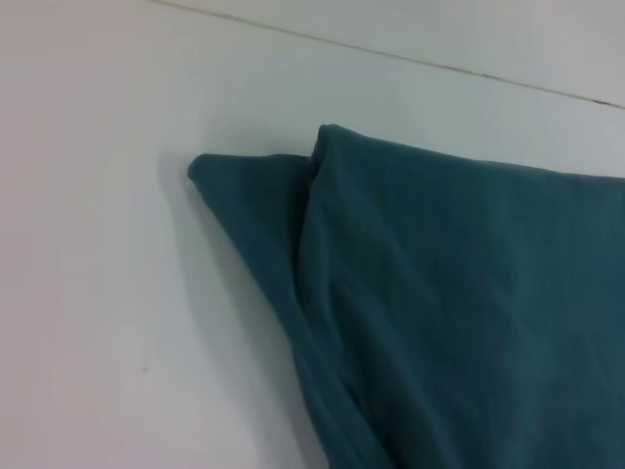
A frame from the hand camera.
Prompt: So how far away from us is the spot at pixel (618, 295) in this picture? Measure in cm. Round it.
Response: Looks like 30 cm.

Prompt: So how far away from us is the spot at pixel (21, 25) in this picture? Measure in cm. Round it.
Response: Looks like 26 cm.

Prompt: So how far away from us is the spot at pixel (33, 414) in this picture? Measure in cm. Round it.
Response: Looks like 18 cm.

